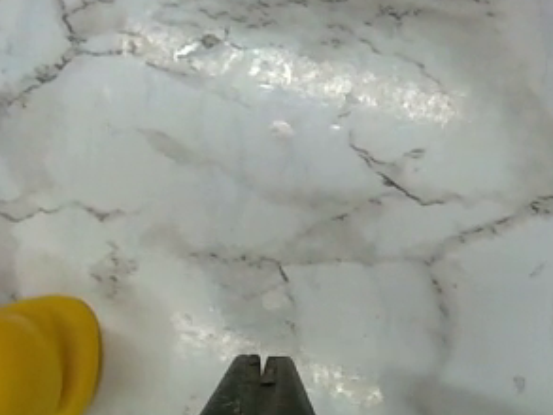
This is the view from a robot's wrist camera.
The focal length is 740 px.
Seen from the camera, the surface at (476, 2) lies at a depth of 188 millimetres.
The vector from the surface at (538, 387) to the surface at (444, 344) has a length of 26 millimetres.
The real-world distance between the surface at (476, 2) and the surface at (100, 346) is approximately 143 millimetres.
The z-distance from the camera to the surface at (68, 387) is 206 millimetres.
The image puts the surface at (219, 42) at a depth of 212 millimetres.
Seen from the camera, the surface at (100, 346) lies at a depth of 223 millimetres.
